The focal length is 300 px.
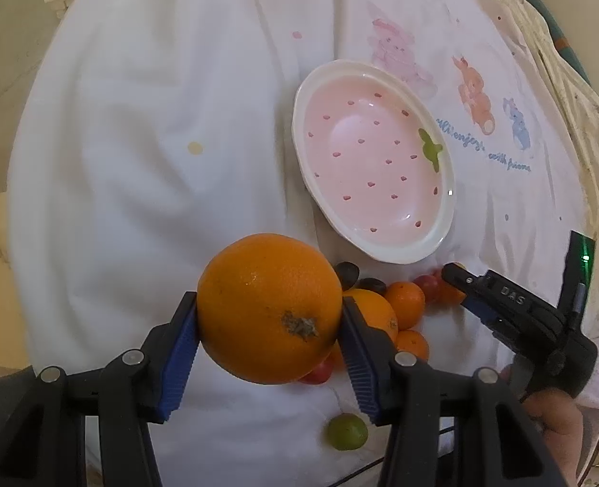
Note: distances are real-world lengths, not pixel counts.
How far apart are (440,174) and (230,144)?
22.8 cm

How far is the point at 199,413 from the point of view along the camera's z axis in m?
0.163

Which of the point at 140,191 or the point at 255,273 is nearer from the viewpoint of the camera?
the point at 255,273

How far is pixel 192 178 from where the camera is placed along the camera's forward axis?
0.567 feet

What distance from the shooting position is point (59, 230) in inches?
5.67

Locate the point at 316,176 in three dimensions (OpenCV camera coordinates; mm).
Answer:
(14, -52, 229)

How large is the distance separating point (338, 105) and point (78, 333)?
0.284m

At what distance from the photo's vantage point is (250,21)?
0.216m

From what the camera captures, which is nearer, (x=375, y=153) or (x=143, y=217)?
(x=143, y=217)

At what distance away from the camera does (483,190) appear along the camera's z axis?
0.342 meters

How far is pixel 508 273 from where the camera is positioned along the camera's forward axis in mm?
352

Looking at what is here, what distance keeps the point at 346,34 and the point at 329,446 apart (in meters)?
0.408

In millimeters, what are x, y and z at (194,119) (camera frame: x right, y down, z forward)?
(-70, -84, 177)

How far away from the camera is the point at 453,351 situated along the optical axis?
0.269 m

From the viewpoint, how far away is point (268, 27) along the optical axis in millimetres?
225

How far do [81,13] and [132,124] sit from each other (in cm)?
15.7

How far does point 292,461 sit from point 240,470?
0.041m

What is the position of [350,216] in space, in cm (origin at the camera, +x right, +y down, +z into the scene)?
(4.4, -2.3, 24.8)

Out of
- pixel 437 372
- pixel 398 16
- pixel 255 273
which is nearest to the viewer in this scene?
pixel 437 372

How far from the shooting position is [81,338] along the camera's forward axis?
0.451 feet

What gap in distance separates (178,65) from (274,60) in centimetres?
9.3

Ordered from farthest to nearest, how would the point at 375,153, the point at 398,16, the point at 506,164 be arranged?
the point at 506,164 > the point at 398,16 > the point at 375,153

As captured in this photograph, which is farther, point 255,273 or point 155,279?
point 155,279
